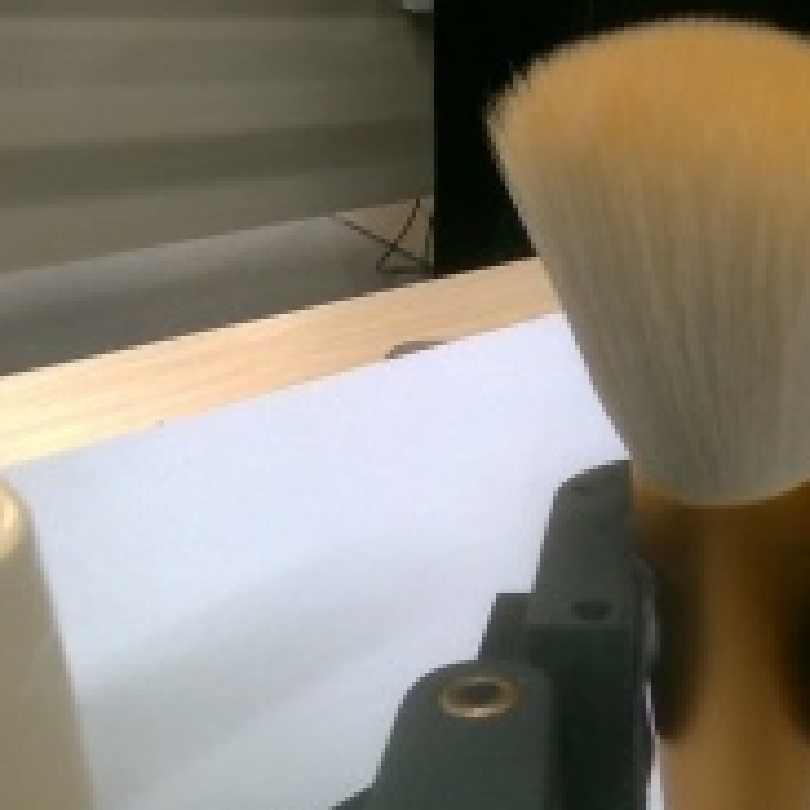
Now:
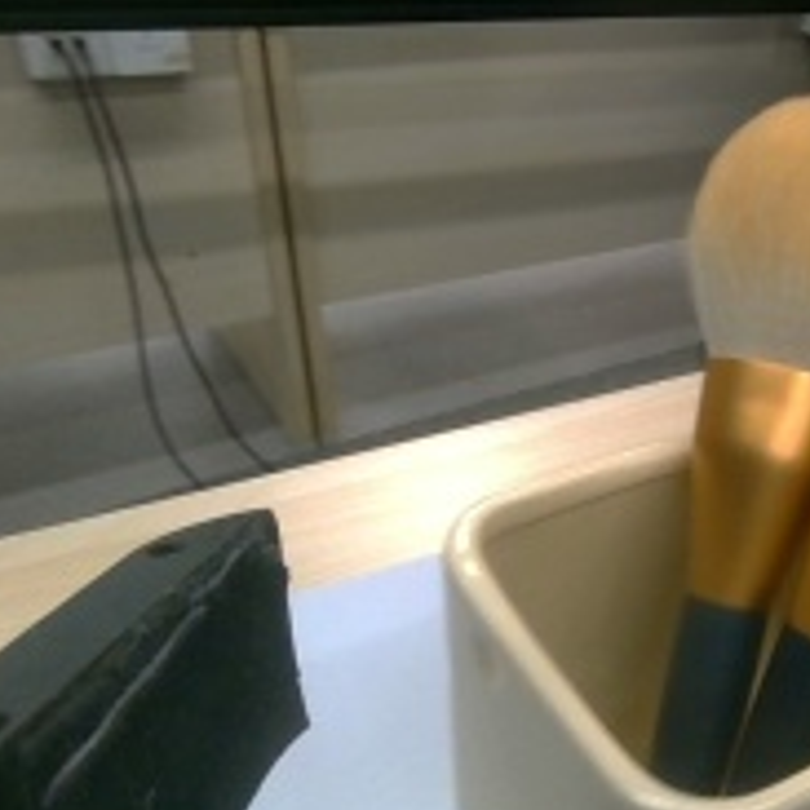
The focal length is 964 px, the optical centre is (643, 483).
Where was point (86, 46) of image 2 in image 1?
out of view
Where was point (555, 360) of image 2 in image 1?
hidden
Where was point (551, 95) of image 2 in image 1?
[121, 64]
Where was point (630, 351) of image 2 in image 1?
hidden
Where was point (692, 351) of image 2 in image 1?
hidden
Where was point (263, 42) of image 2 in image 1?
out of view
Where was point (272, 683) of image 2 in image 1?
on the gripper
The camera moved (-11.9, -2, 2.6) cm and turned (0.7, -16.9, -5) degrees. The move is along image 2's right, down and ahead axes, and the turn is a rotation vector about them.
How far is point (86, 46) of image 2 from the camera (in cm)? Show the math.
Match in image 1: out of view, so can't triangulate
Depth ≈ 107.6 cm
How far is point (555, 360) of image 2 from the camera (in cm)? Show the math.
Match in image 1: hidden, so can't triangulate
Depth ≈ 183.2 cm
